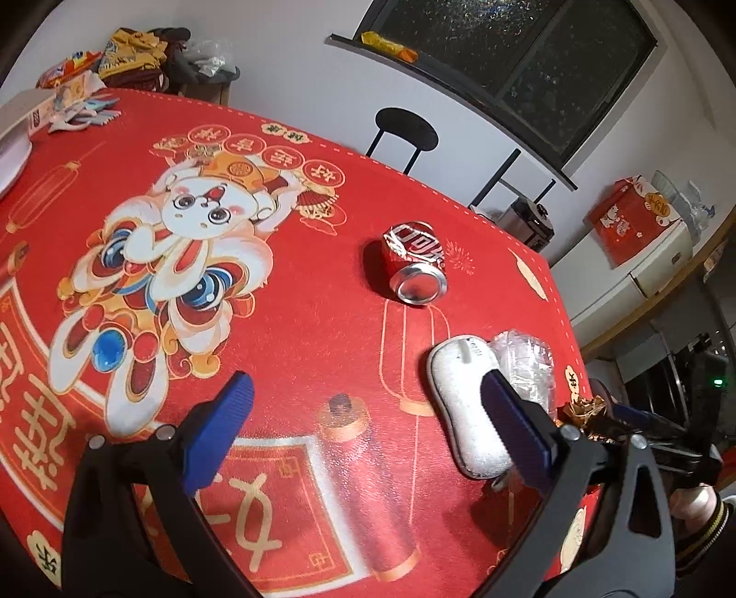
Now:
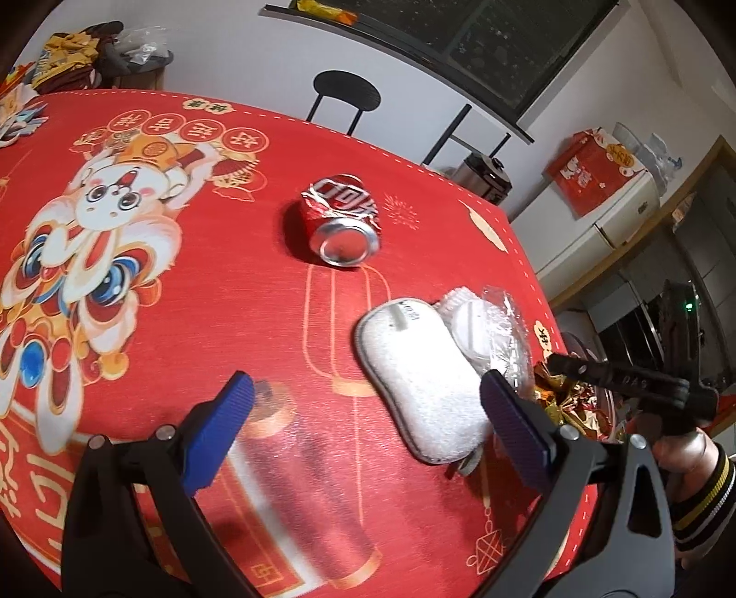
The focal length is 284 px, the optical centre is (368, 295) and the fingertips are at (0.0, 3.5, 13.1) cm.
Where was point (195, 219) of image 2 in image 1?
[284, 244]
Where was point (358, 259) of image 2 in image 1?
[428, 299]
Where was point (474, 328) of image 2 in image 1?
[516, 367]
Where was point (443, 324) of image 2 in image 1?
[496, 361]
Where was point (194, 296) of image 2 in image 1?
[284, 314]
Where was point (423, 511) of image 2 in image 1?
[460, 518]
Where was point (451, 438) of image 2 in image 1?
[492, 458]
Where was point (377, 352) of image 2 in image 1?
[445, 379]
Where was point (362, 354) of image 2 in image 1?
[432, 380]
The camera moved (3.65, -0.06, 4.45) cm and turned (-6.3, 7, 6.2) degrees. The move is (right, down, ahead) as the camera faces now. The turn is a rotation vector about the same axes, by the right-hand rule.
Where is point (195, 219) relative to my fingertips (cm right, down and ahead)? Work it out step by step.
In image 1: (284, 244)
Lens distortion: too large to triangulate
Estimated depth ~ 23.7 cm
Right of the camera ~ -17.2 cm
Down from the camera ~ -7.6 cm
Offset = (right, down, depth) - fingertips = (-17.2, -7.6, 23.7) - (0.0, 3.5, 13.1) = (-17.2, -11.1, 10.6) cm
Between the fingers? no
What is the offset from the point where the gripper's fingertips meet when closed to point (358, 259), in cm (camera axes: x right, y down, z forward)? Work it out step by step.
In image 1: (428, 299)
Lens distortion: small
Without the rotation = (428, 299) rotated by (6.3, -7, -6.2) degrees = (391, 263)
Parallax in x = 391 - 358 = 33 px
Pixels from centre = 391 - 368 = 23 px
Depth = (focal length * move right - pixels from centre * move ahead) / parallax = (284 * 3.65 - 23 * 4.45) / 33 = (1036.6 - 102.35) / 33 = 934.25 / 33 = 28.3 cm
Right of the camera = (x - centre x) * depth / focal length = (358 - 368) * 28.3 / 284 = -1.0 cm
Down from the camera = (y - centre y) * depth / focal length = (259 - 295) * 28.3 / 284 = -3.6 cm
Offset = (right, down, depth) - fingertips = (-1.0, -3.6, 28.3) - (0.0, 3.5, 13.1) = (-1.0, -7.1, 15.2) cm
Between the fingers? no
